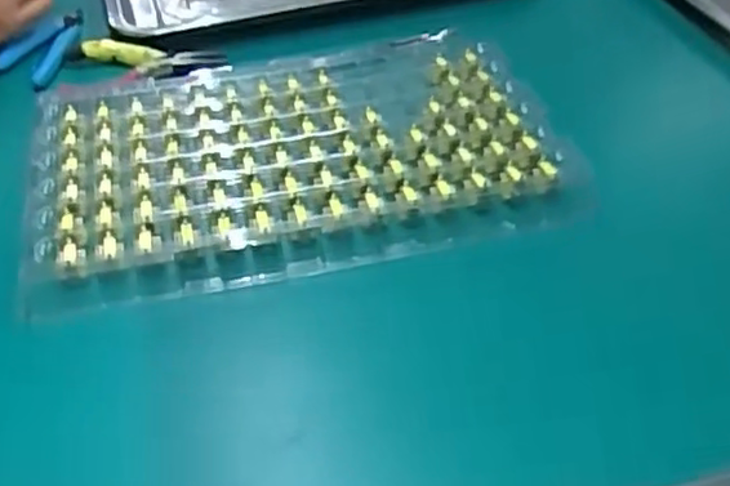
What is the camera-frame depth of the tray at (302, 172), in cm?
52.3
